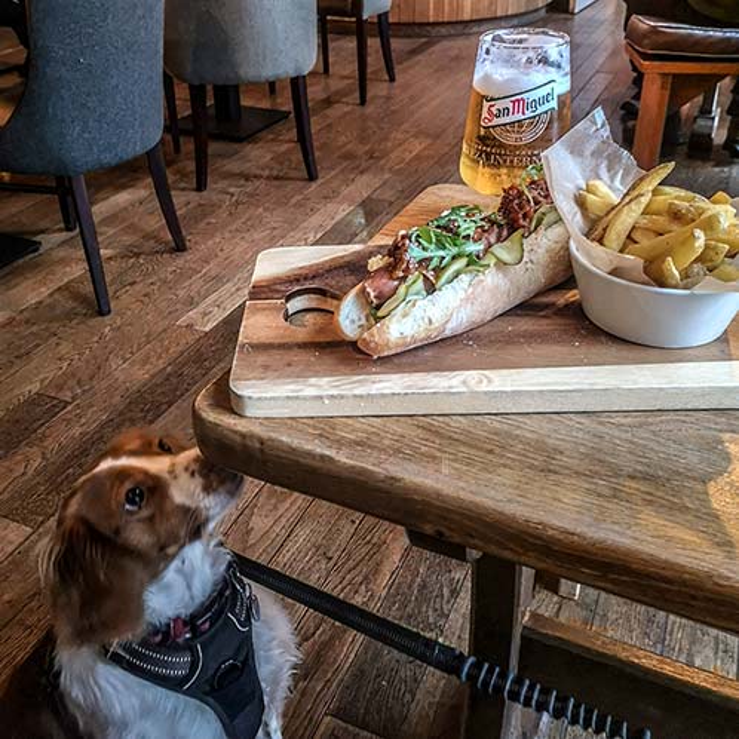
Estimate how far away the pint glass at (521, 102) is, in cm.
106.2
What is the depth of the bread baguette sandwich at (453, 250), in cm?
87.4
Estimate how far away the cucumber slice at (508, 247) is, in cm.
90.0
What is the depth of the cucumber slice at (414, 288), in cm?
84.7
